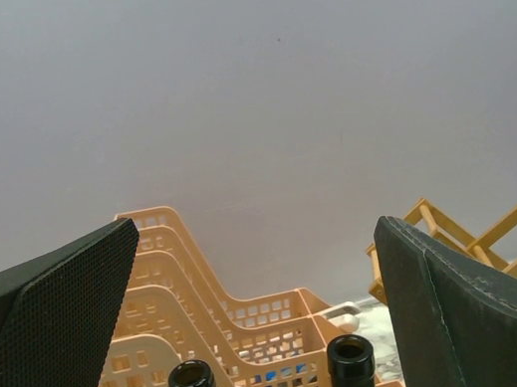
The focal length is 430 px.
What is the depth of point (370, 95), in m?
0.725
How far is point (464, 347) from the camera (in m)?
0.084
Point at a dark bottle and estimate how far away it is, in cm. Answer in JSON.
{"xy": [350, 348], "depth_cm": 27.4}
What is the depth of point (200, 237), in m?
0.719
